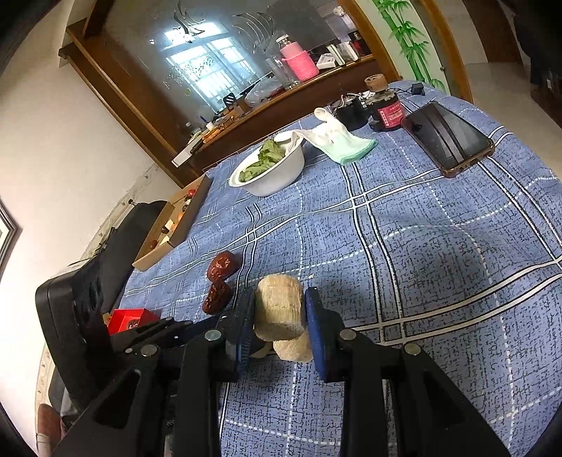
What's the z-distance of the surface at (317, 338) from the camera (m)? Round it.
The depth is 0.08 meters.

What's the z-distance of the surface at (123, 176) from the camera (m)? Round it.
The depth is 1.29 meters.

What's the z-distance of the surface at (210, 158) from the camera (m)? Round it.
The depth is 1.02 meters.

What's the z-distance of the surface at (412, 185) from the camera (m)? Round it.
The depth is 0.19 meters.

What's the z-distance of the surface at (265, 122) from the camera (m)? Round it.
The depth is 0.75 meters.

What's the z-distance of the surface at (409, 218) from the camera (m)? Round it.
The depth is 0.17 meters.

